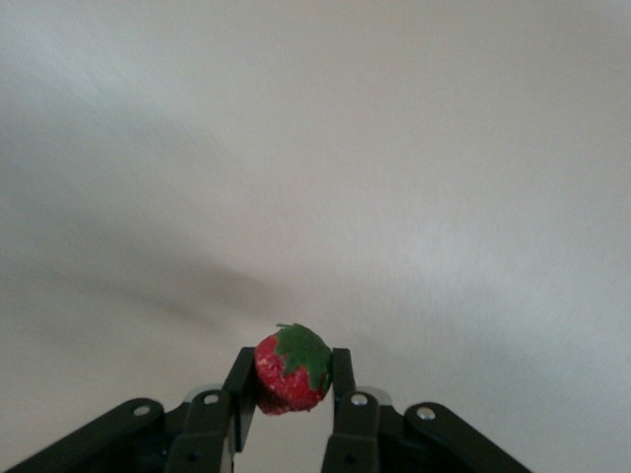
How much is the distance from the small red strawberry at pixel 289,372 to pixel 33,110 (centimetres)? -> 19.2 centimetres
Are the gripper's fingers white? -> No, they're black.
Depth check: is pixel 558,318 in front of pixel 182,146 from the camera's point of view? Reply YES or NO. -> NO
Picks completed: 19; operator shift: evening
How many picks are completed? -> 19 picks are completed.
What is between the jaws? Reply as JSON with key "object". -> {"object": "strawberry"}
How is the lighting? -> Soft and rather dim
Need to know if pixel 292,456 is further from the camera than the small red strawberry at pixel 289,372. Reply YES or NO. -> YES
